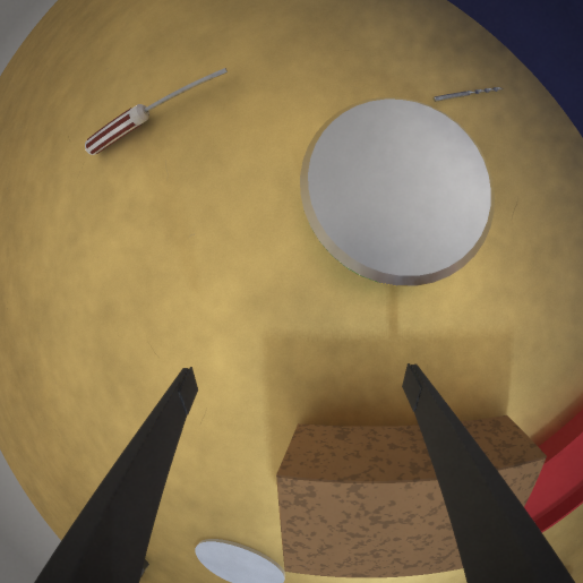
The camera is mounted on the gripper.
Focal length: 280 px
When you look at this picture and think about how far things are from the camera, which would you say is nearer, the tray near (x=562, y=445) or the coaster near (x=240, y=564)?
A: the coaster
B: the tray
B
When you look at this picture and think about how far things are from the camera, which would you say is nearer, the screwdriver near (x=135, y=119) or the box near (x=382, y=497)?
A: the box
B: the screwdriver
A
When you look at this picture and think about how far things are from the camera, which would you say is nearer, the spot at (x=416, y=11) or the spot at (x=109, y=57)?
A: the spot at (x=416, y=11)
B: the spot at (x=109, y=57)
A
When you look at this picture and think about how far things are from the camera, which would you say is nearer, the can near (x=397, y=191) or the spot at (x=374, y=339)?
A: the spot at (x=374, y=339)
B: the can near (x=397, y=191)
B
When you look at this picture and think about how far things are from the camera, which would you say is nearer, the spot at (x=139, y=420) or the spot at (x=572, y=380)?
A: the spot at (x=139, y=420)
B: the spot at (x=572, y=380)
B
